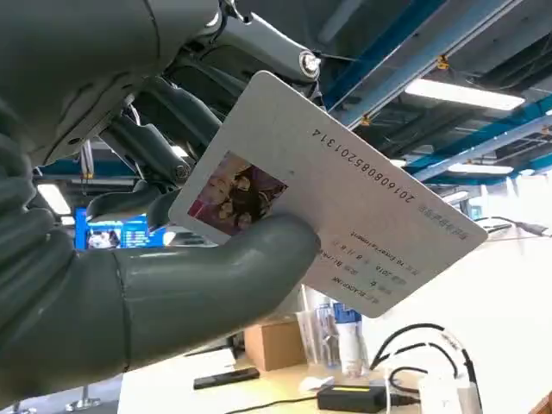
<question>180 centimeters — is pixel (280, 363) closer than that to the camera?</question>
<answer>Yes.</answer>
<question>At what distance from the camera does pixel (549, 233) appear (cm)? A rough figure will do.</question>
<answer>46</answer>
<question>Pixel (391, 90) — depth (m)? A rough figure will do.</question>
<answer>2.98</answer>
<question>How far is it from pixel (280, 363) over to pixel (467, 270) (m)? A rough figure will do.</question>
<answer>0.69</answer>
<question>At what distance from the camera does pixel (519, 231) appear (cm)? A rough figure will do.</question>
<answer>46</answer>
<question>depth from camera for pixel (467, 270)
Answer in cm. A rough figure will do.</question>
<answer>42</answer>
